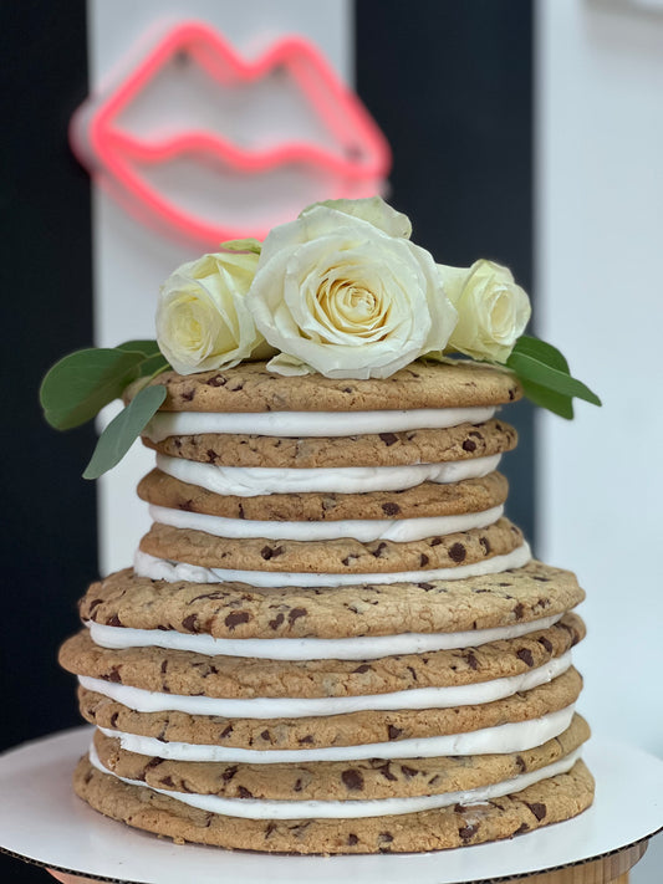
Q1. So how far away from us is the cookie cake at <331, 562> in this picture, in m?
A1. 0.800 m

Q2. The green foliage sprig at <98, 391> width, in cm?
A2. 5.2 cm

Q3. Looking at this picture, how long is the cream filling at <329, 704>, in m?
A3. 0.217 m

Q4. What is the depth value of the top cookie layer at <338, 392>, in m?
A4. 0.801 m

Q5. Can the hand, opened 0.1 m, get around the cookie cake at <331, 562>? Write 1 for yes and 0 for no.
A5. 0

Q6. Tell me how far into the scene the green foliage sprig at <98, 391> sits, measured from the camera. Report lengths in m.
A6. 0.883 m

